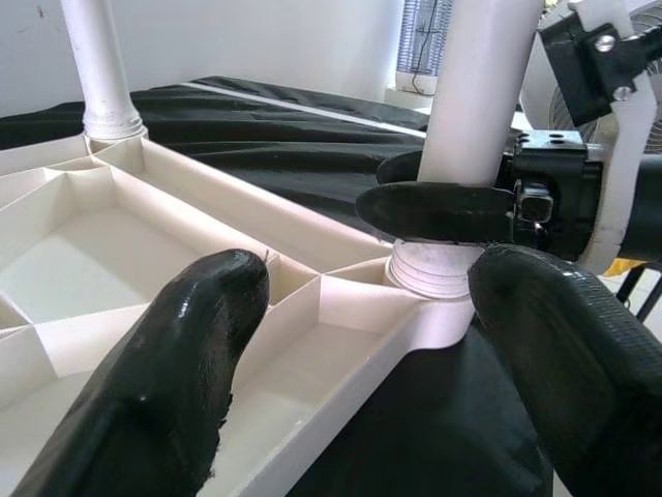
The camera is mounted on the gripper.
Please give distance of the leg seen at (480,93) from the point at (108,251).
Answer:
roughly 265 mm
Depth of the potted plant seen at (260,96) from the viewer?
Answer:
The camera can't see the potted plant from here.
